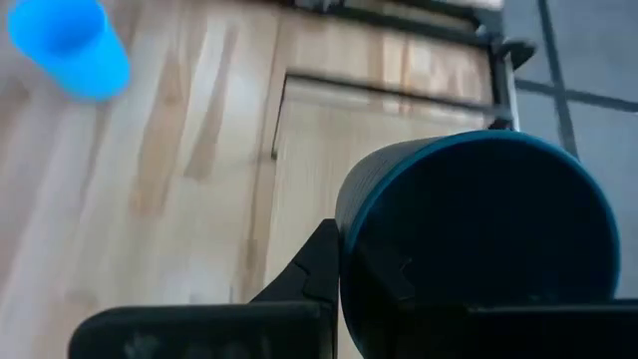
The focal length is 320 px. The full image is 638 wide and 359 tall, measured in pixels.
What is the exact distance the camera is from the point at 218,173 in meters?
0.40

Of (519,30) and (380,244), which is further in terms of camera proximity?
(519,30)

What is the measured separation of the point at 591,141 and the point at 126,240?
212.5cm

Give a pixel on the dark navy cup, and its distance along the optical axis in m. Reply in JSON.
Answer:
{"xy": [478, 240], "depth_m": 0.133}

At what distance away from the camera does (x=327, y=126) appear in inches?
11.18

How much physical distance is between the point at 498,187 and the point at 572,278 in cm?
3.9

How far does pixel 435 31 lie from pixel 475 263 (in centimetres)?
48.9

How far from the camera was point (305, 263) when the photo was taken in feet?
0.24

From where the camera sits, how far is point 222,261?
14.71 inches

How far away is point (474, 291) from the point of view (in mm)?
132

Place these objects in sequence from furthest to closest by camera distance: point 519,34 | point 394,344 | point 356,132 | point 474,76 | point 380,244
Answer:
point 519,34 → point 474,76 → point 356,132 → point 380,244 → point 394,344

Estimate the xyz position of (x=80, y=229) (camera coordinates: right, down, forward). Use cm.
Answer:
(-26.2, 5.5, 35.4)

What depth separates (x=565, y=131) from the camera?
1.67 meters

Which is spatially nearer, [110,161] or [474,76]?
[110,161]

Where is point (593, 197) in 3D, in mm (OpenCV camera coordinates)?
(88, 6, 102)

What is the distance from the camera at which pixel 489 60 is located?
21.14 inches

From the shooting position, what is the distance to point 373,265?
7.6 cm

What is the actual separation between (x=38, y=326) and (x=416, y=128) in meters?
0.42
